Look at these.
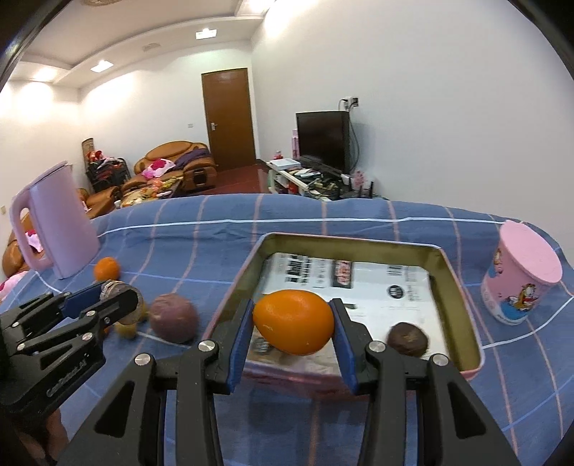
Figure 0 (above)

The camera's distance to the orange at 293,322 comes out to 9.4 cm.
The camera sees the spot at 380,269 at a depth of 23.5 cm.
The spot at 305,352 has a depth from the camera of 9.5 cm.
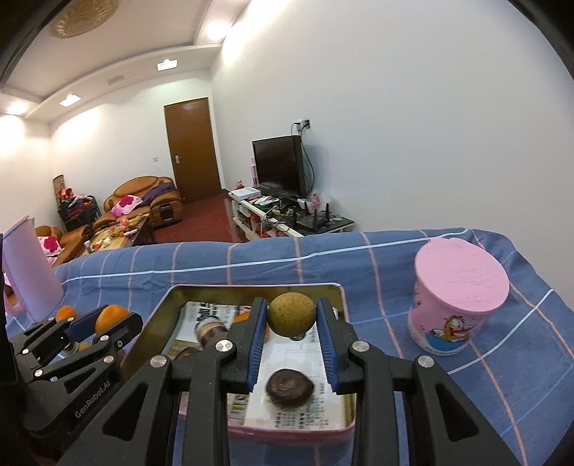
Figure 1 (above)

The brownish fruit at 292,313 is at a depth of 10.9 cm.
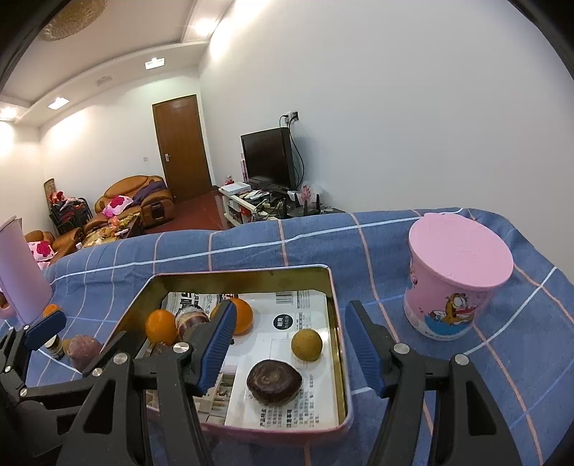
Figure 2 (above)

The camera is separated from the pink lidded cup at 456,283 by 11.5 cm.
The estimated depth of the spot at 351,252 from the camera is 23.4 cm.
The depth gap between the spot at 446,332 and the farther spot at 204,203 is 337.1 cm.
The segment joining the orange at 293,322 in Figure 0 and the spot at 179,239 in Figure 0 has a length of 26.7 cm.
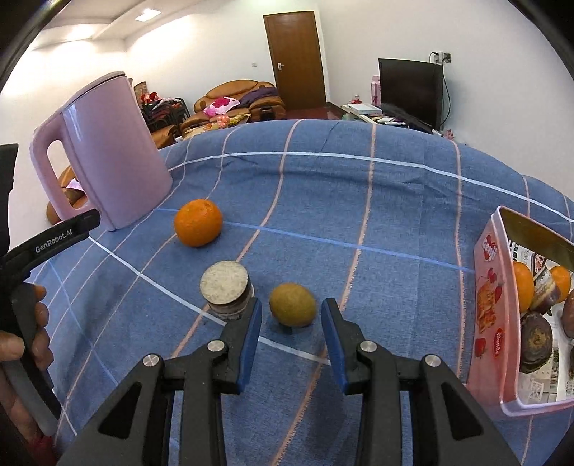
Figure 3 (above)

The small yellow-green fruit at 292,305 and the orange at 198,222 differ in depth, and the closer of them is the small yellow-green fruit.
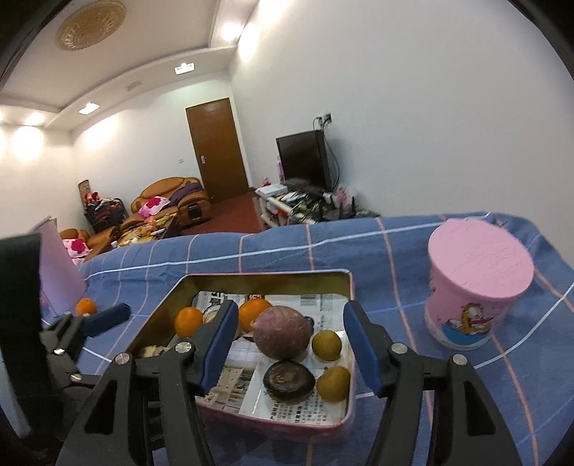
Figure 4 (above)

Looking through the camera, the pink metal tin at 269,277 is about 23.2 cm away.
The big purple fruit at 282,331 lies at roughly 15.8 cm from the camera.
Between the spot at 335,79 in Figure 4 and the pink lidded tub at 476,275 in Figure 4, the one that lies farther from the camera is the spot at 335,79 in Figure 4.
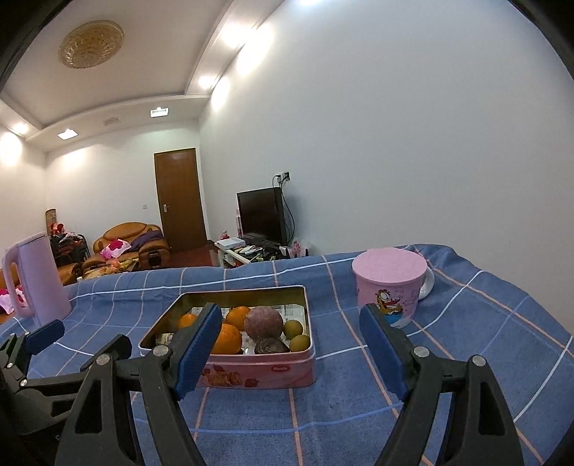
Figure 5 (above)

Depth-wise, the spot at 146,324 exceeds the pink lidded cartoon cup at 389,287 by 7.9 cm.
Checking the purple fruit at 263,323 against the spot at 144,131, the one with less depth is the purple fruit at 263,323.
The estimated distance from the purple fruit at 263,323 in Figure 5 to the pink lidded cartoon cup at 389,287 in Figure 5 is 15.4 cm.
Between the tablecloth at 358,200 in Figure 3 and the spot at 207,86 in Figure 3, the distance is 416.9 cm.
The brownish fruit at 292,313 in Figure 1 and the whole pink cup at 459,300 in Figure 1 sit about 13.2 cm from each other.
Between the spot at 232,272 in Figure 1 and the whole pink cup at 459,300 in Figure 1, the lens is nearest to the whole pink cup at 459,300 in Figure 1.
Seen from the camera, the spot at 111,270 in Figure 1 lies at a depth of 29.2 cm.
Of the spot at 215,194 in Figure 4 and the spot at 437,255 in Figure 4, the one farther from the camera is the spot at 215,194 in Figure 4.
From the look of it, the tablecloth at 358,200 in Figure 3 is 18.9 cm from the camera.
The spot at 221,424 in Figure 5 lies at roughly 14.5 cm from the camera.
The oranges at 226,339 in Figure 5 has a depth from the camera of 23.2 cm.
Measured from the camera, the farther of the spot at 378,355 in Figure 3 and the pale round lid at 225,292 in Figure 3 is the pale round lid at 225,292 in Figure 3.
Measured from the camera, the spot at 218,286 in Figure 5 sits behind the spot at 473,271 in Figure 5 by 11.2 cm.
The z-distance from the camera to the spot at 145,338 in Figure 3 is 13.3 cm.
